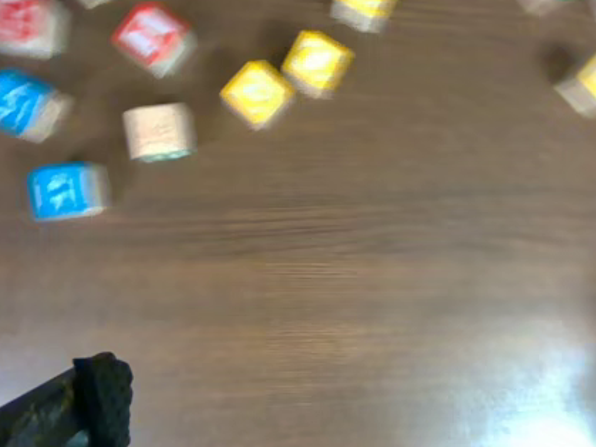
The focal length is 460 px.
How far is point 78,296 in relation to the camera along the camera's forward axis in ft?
1.096

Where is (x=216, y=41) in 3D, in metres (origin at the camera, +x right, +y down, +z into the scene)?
(-0.056, -0.129, 0.334)

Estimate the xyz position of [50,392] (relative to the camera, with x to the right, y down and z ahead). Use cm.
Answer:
(-3.9, 2.7, 7.9)

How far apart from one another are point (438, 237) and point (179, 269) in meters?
0.190

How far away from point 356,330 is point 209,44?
23.1 cm

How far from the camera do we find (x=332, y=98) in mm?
337

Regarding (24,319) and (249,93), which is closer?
(249,93)

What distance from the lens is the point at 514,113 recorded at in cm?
34.3

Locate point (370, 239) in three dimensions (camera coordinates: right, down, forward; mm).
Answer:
(55, 12, 341)

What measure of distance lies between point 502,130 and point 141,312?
0.299 m

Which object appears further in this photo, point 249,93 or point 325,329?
point 325,329

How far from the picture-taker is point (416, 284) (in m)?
0.343

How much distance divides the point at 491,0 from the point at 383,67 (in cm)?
10.5

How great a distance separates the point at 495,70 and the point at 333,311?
224 mm

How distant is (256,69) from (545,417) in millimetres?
344

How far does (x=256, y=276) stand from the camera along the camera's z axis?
33.8cm

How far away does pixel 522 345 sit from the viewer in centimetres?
34.8

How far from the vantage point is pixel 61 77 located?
330mm

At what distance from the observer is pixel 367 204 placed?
34.0 centimetres

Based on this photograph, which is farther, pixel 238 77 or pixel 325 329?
pixel 325 329

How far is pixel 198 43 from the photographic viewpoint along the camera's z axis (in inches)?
13.11
